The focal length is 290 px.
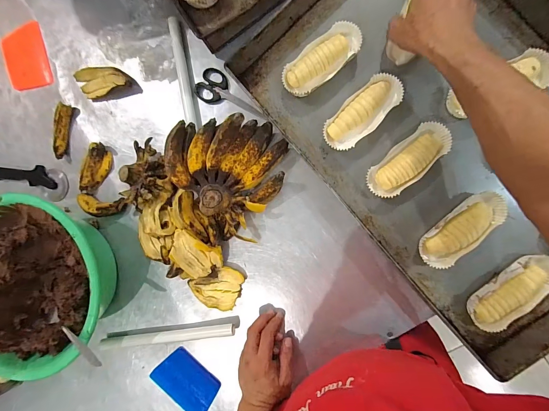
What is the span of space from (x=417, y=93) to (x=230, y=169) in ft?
1.124

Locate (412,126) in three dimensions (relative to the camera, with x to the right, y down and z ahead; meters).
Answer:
(0.234, -0.134, 0.492)

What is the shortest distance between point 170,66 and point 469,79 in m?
0.505

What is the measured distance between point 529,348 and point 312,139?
1.528 ft

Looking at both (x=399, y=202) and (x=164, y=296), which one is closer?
(x=399, y=202)

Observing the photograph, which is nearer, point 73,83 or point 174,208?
point 174,208

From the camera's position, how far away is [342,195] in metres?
0.518

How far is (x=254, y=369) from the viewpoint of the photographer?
1.605 ft

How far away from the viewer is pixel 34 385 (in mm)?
622

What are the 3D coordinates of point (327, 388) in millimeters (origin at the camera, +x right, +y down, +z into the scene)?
(61, 212, 336)

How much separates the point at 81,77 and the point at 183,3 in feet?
0.824

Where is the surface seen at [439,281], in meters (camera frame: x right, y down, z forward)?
(0.283, 0.130, 0.497)

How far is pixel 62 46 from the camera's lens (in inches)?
23.61

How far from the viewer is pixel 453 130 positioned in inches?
19.25

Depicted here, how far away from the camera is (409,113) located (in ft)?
1.622

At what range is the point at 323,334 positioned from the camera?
53.0 centimetres

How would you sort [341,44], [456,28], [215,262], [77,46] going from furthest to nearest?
[77,46] → [215,262] → [341,44] → [456,28]

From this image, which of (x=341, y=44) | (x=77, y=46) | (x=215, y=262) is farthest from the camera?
(x=77, y=46)

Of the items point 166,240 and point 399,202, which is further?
point 166,240

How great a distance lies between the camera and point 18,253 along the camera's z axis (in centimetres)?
46.6

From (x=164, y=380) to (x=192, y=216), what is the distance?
0.347 meters

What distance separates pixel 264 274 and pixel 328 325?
148 mm

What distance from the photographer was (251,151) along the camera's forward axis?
51.3 centimetres
